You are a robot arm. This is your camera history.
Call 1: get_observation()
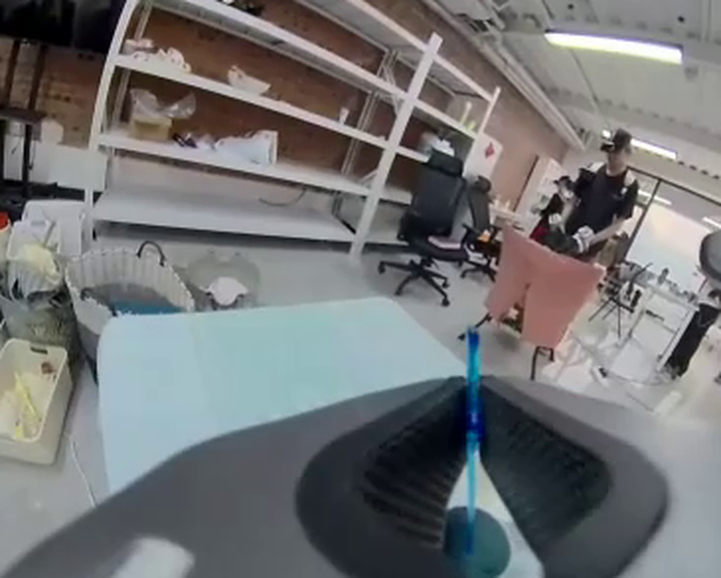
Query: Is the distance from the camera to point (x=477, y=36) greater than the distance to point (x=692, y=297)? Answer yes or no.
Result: Yes
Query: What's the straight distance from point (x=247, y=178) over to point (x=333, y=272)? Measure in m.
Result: 1.06m
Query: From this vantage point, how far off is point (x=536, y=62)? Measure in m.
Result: 2.74m
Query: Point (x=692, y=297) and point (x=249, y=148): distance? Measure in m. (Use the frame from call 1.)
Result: 4.11m
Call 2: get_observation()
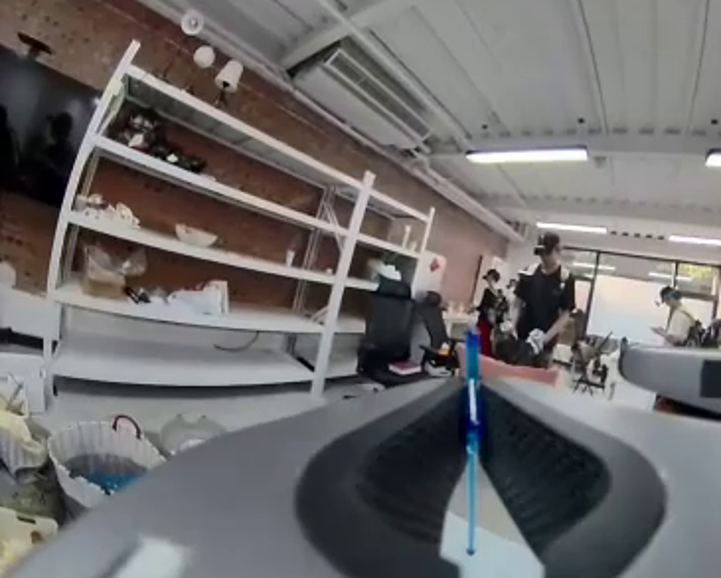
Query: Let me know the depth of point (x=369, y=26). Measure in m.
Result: 1.74m
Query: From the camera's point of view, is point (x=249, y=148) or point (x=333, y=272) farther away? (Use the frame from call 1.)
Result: Point (x=333, y=272)
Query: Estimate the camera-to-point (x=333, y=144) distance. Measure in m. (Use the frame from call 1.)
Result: 2.60m
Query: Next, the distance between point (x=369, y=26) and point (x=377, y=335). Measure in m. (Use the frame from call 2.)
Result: 2.43m
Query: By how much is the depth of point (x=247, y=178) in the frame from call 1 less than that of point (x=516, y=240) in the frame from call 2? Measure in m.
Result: 2.43m
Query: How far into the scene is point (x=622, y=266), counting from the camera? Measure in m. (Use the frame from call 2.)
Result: 3.96m
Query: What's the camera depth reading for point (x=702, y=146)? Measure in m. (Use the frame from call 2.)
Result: 1.13m
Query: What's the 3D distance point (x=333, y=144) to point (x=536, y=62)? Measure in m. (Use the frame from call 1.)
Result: 2.98m
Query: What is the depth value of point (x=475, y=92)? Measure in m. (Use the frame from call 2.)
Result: 2.06m
